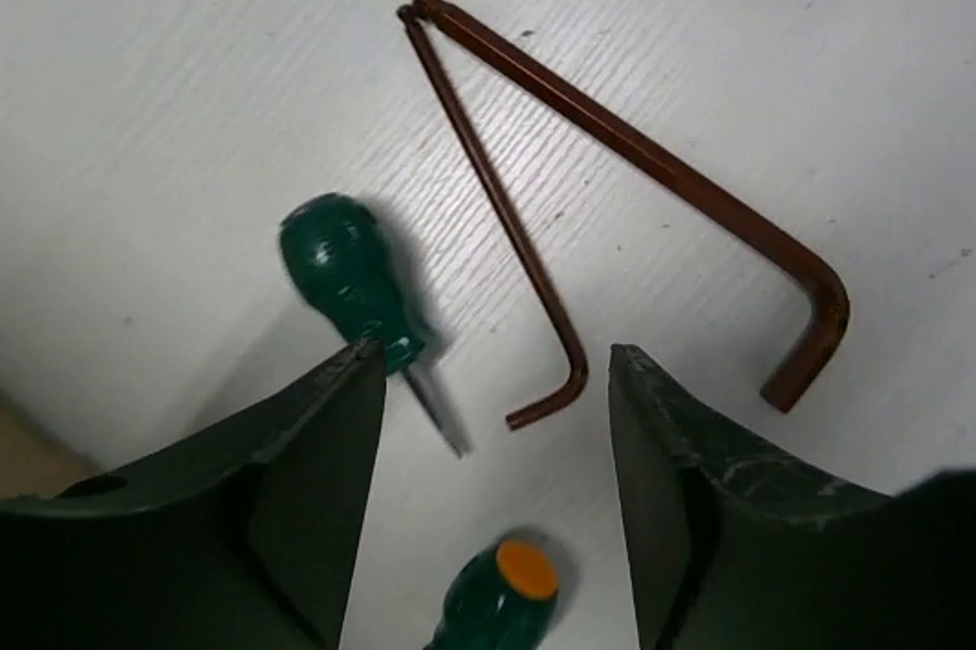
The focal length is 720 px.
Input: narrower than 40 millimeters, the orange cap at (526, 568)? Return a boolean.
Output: True
